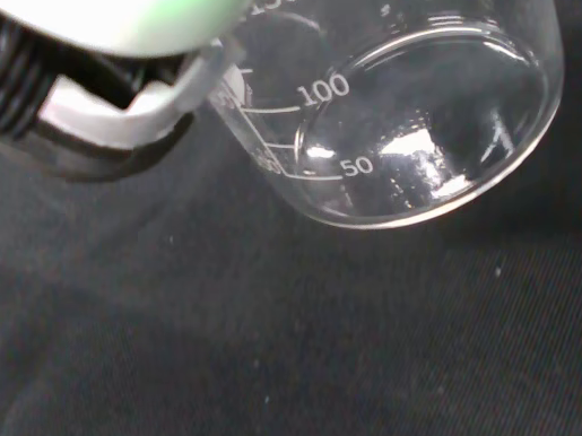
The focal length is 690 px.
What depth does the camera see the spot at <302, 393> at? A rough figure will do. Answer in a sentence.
The image puts the spot at <302, 393> at a depth of 0.13 m.
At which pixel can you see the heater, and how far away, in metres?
I can't spot any heater.
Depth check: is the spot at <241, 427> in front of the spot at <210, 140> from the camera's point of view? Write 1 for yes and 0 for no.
1
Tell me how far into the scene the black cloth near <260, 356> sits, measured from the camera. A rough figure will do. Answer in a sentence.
From where the picture was taken, the black cloth near <260, 356> is about 0.13 m away.
